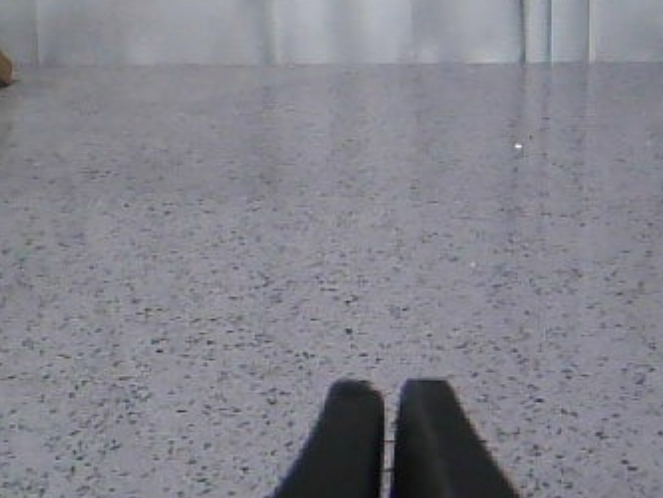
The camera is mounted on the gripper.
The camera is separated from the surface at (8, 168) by 53.7 cm.
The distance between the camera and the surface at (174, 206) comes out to 47.4 cm.
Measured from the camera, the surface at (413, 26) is 71.4 cm away.
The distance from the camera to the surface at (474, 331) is 34.5 cm.
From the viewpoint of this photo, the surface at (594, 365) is 32.0 cm away.
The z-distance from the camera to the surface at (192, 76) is 70.2 cm.
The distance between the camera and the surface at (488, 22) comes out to 70.7 cm.
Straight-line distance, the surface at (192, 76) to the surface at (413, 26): 16.5 cm.
